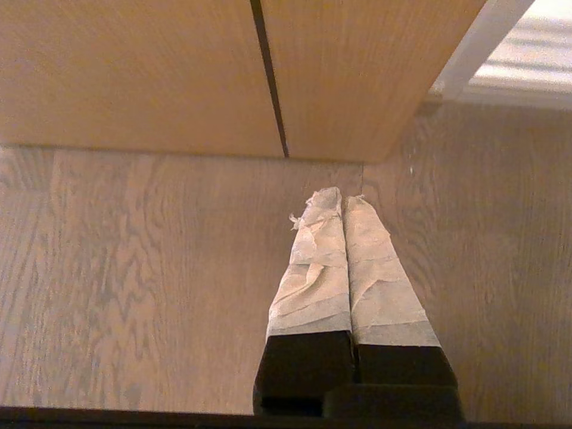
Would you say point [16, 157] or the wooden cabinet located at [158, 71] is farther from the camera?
point [16, 157]
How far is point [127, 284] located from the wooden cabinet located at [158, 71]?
384 mm
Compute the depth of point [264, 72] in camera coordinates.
375 mm
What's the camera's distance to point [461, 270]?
615 mm
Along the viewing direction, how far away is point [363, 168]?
647 mm
